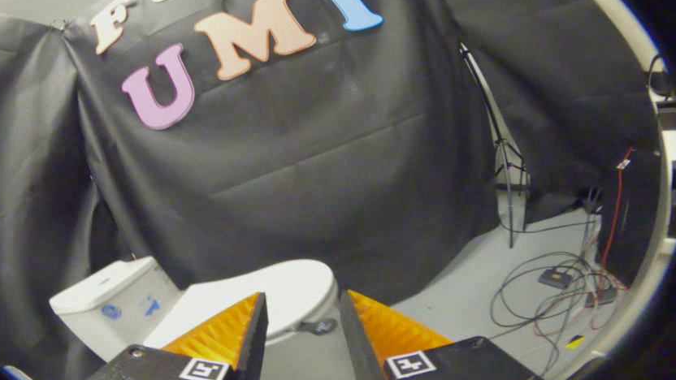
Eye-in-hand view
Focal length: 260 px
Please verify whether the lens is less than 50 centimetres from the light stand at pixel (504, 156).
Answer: no
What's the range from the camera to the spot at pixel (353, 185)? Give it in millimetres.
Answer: The distance from the camera to the spot at pixel (353, 185) is 785 millimetres.
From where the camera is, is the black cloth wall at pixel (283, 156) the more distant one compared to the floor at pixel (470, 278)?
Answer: no
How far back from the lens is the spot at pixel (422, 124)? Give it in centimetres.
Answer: The range from the camera to the spot at pixel (422, 124) is 76.2 centimetres.
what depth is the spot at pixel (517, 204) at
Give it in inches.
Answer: Seen from the camera, the spot at pixel (517, 204) lies at a depth of 44.5 inches.
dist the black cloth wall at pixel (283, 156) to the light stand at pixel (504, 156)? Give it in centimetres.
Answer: The distance of the black cloth wall at pixel (283, 156) from the light stand at pixel (504, 156) is about 85.2 centimetres.
